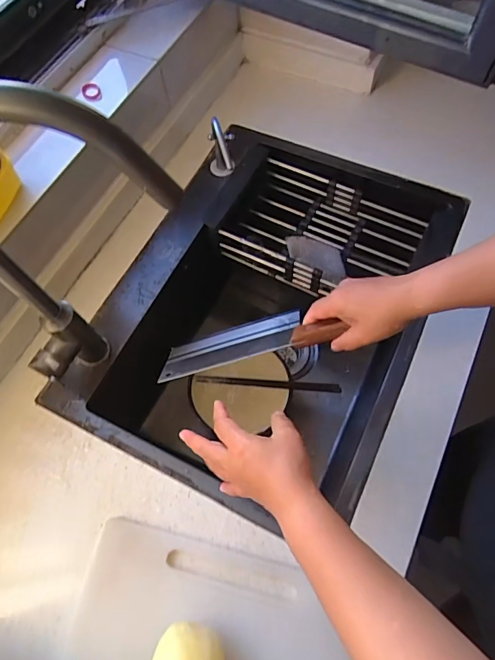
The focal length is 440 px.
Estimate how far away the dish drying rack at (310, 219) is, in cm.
76.4
